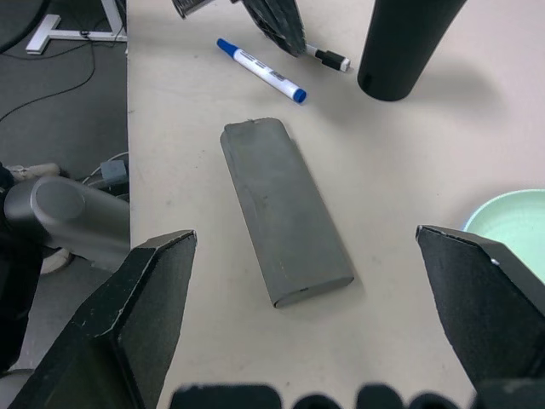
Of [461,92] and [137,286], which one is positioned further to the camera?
[461,92]

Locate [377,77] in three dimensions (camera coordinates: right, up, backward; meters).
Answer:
(0.107, 0.123, -0.323)

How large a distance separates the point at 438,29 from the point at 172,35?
265 millimetres

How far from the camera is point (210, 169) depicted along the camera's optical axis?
0.275 m

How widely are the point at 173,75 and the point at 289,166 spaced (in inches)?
6.35

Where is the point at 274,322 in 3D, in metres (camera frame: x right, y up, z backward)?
(0.005, -0.076, -0.215)

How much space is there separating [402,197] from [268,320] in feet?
0.489

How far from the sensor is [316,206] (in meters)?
0.255

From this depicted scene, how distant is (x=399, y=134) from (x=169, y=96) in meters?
0.221

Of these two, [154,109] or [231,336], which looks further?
[154,109]

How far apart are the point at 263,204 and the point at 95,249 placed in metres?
0.310

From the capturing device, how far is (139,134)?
0.291 m

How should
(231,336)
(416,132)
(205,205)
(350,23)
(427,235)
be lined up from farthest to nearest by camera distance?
(350,23), (416,132), (205,205), (231,336), (427,235)

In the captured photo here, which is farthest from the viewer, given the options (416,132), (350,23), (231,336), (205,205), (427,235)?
(350,23)

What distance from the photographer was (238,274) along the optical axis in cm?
22.9

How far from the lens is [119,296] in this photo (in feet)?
0.214

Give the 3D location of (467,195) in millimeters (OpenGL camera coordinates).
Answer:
(171, 7, -283)

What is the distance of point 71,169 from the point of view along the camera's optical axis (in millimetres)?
1117

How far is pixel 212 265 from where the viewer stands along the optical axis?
23.1 cm

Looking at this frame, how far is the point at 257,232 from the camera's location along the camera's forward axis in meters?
0.242

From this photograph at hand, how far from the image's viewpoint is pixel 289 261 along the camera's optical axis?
0.229 m

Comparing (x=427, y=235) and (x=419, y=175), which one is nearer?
(x=427, y=235)

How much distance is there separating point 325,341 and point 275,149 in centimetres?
14.9
